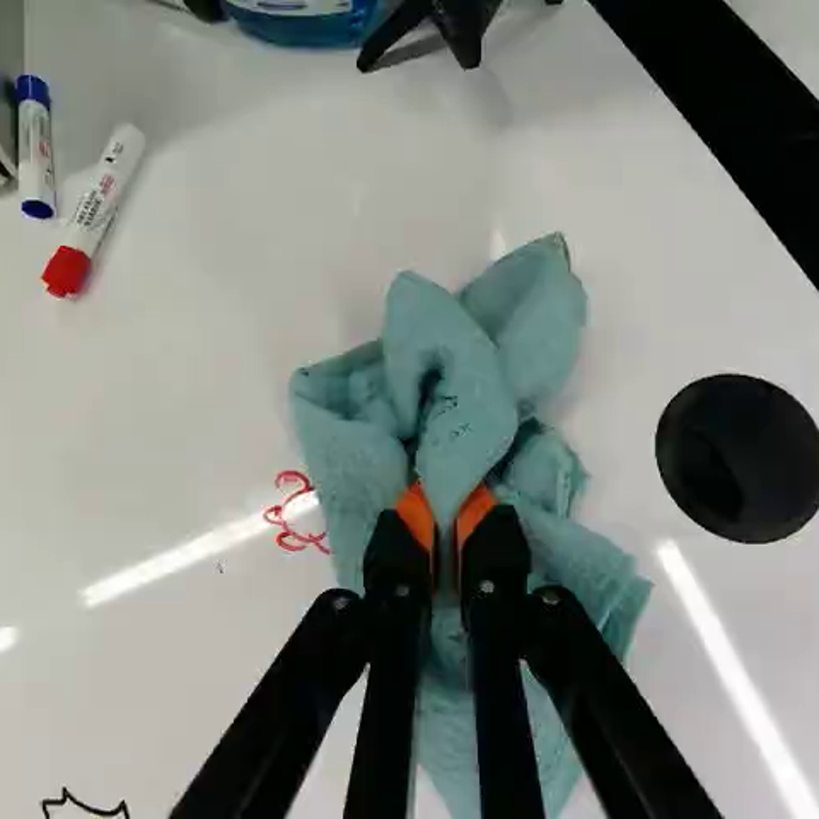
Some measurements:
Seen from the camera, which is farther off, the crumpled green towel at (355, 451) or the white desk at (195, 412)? The white desk.
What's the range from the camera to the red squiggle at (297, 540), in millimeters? 215 mm.
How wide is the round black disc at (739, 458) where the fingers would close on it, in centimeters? 9.1 cm.
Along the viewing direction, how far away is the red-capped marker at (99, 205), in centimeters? 25.0 cm.
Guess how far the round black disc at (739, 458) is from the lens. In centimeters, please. 21.5 cm.
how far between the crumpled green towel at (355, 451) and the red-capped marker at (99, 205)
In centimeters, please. 24.0 cm.
